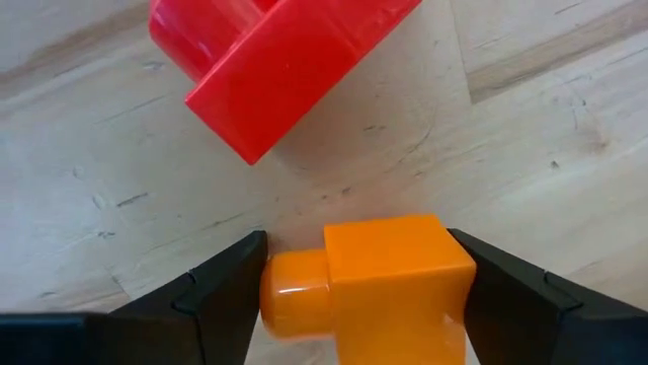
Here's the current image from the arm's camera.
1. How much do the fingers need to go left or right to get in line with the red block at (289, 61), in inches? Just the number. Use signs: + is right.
-0.7
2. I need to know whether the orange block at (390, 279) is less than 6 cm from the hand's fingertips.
Yes
